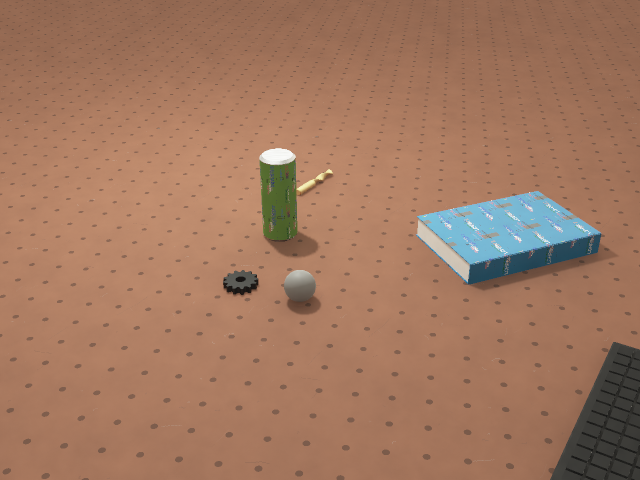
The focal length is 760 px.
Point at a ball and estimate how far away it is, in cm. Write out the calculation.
Location: (299, 285)
Endpoints: (284, 286), (315, 286)
Size in pixels = 315 − 284 = 31 px
True size ≈ 4.1 cm
Distance = focal length × true size / size in pixels = 760 × 4.1 / 31 = 100.5 cm
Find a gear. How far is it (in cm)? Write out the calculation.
Location: (240, 282)
Endpoints: (223, 282), (257, 282)
Size in pixels = 257 − 223 = 34 px
True size ≈ 4.7 cm
Distance = focal length × true size / size in pixels = 760 × 4.7 / 34 = 105.1 cm
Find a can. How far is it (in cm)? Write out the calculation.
Location: (278, 194)
Endpoints: (277, 149), (279, 241)
Size in pixels = √((279 − 277)² + (241 − 149)²) = 92 px
True size ≈ 14.0 cm
Distance = focal length × true size / size in pixels = 760 × 14.0 / 92 = 115.7 cm
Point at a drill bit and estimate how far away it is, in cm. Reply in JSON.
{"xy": [312, 182], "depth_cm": 131.1}
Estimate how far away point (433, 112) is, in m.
1.63
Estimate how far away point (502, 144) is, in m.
1.48
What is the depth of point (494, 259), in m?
1.05
